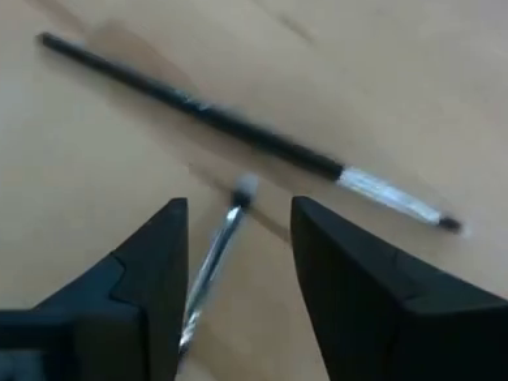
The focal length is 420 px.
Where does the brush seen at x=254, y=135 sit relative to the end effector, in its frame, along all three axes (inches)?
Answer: right by 0.2; up by 0.4; forward by 1.3
